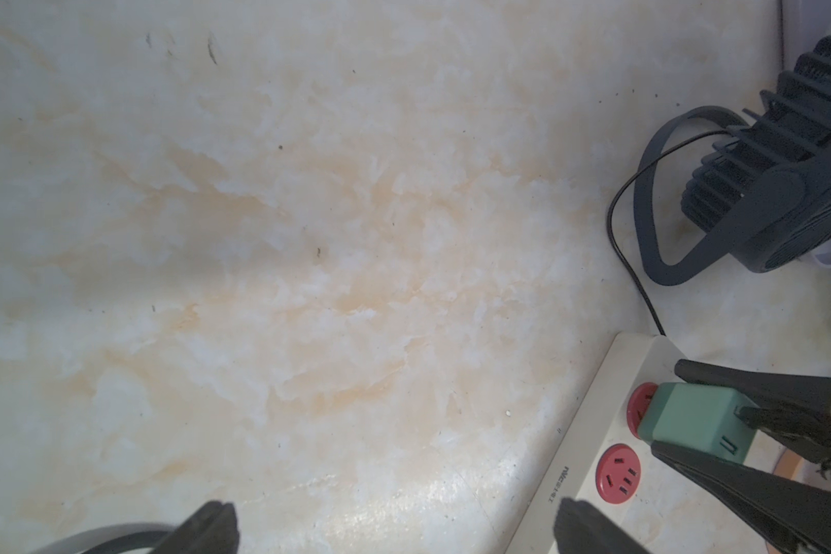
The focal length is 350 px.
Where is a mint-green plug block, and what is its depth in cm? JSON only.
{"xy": [688, 417], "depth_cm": 19.7}
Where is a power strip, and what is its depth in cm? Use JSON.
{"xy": [599, 460], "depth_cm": 22.3}
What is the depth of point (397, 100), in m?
0.203
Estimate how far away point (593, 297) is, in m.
0.248
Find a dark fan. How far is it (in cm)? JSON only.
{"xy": [777, 192], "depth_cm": 18.2}
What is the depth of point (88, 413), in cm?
16.5
